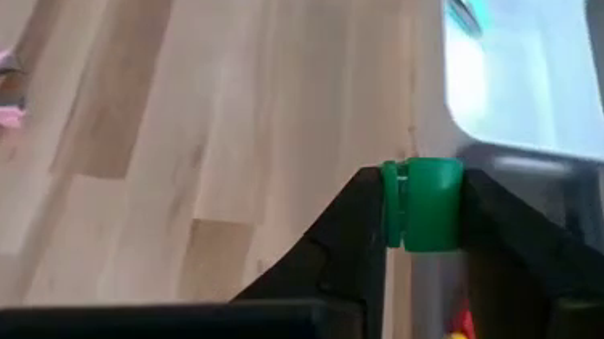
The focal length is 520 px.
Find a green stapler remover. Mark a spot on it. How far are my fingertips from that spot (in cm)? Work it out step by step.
Where the fingertips would meet: at (425, 188), depth ~ 10.9 cm
Green stapler remover: at (420, 204), depth ~ 9.4 cm
Ahead = object depth - fingertip depth = 9.4 - 10.9 = -1.5 cm
Right of the fingertips ~ -0.2 cm
Down from the fingertips ~ 0.1 cm
Total distance = sqrt(ahead**2 + right**2 + down**2) = sqrt((-1.5)**2 + (-0.2)**2 + 0.1**2) = 1.5 cm
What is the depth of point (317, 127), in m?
0.377
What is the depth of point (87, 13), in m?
0.365
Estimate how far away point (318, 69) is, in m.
0.399
